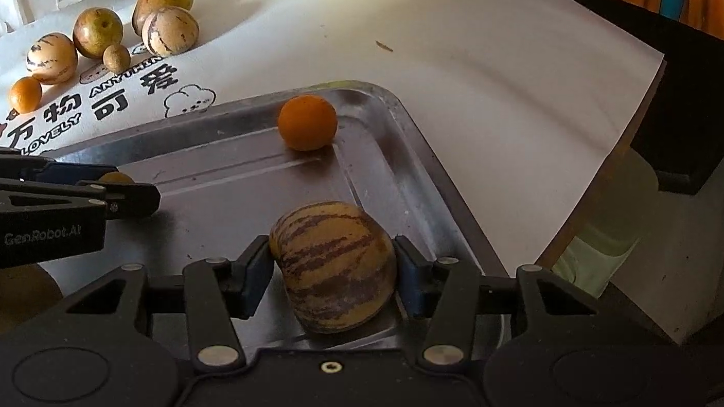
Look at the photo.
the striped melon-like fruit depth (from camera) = 112 mm.
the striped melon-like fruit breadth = 37 mm.
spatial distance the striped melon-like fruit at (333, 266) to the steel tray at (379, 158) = 115 mm.
